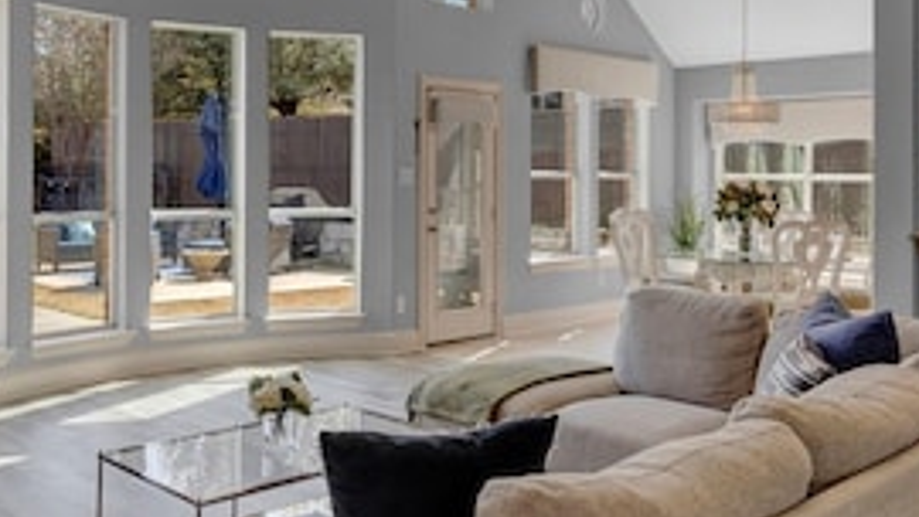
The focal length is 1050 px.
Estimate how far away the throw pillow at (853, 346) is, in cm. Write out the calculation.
Opposite edges: (810, 345), (897, 330)
Real size ≈ 26.7 cm
Size in the image = √((897 − 810)² + (345 − 330)²) = 88 px
Distance from the camera = focal length × real size ÷ size in the image = 1050 × 26.7 ÷ 88 = 318.6 cm
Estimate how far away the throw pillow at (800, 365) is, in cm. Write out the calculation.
Opposite edges: (754, 395), (816, 346)
Real size ≈ 23.8 cm
Size in the image = √((816 − 754)² + (395 − 346)²) = 79 px
Distance from the camera = focal length × real size ÷ size in the image = 1050 × 23.8 ÷ 79 = 316.3 cm
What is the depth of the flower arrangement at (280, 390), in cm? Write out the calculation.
Opposite edges: (247, 392), (311, 392)
Real size ≈ 22.1 cm
Size in the image = 311 − 247 = 64 px
Distance from the camera = focal length × real size ÷ size in the image = 1050 × 22.1 ÷ 64 = 362.6 cm
